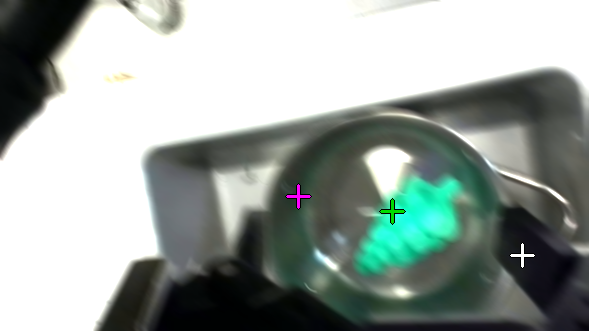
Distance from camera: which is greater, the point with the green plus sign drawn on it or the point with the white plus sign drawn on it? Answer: The point with the green plus sign drawn on it.
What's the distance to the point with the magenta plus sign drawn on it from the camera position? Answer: Its depth is about 26.0 centimeters.
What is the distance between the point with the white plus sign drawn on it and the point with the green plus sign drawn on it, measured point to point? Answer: It comes to 8.2 centimeters.
